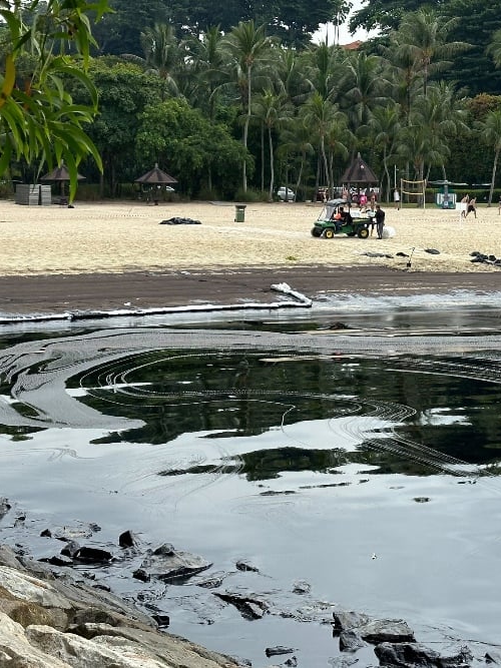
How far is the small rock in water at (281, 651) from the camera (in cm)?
618.0
